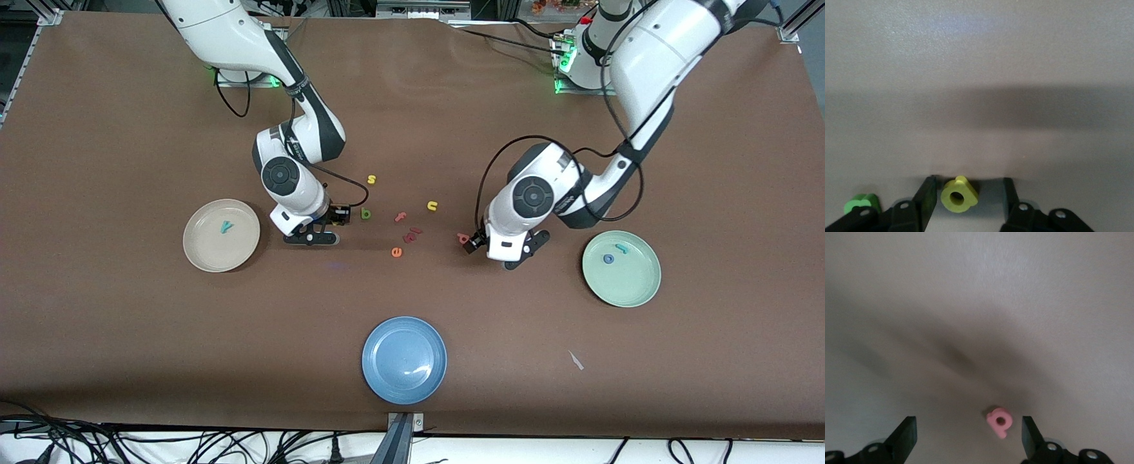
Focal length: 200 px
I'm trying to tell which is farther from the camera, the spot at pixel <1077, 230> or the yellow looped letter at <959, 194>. The yellow looped letter at <959, 194>
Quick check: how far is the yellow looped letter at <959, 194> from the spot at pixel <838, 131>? Approximately 0.105 m
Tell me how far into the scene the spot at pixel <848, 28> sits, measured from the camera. Approximately 0.138 m
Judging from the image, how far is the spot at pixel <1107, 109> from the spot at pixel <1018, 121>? Approximately 0.061 m
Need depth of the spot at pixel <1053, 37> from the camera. Approximately 0.128 m
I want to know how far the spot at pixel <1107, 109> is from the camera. Approximately 0.135 m
